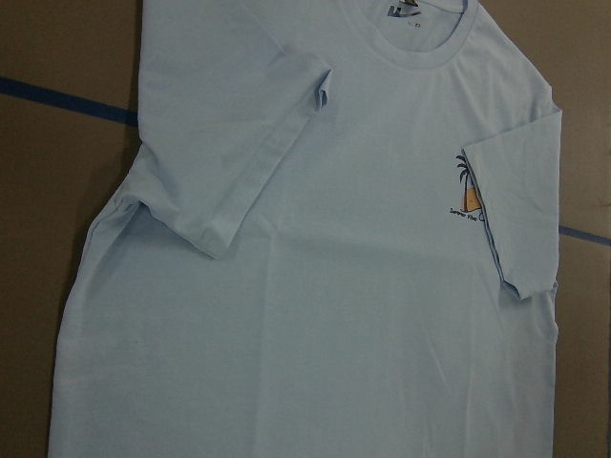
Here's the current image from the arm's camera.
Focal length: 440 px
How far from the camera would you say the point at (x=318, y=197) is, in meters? roughly 0.373 m
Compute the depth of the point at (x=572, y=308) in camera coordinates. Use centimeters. roughly 54.8 cm
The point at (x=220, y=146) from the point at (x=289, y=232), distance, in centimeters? roughly 8.6 cm
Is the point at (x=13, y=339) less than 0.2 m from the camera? nope
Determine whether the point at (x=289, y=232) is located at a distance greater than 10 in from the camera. yep
